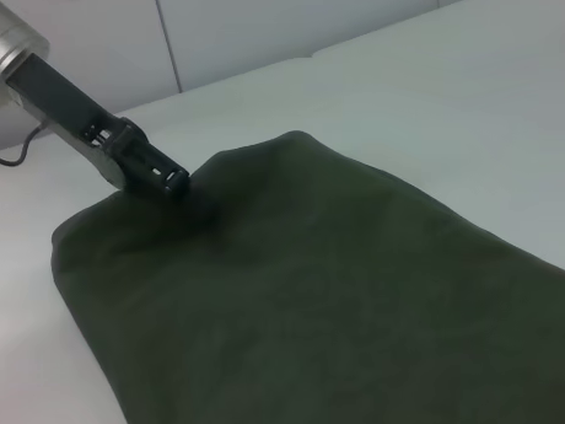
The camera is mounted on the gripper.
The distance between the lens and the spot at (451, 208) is 48.9 centimetres.
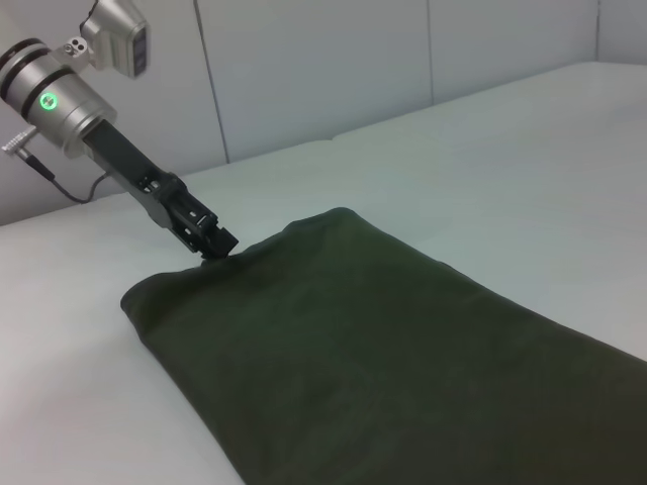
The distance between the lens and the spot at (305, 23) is 90.3 centimetres.
